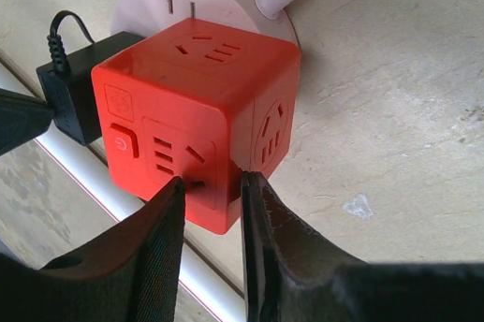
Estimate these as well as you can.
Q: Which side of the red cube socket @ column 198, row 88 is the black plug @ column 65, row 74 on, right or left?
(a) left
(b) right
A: (a)
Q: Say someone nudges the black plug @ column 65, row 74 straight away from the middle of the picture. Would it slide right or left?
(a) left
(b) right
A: (a)
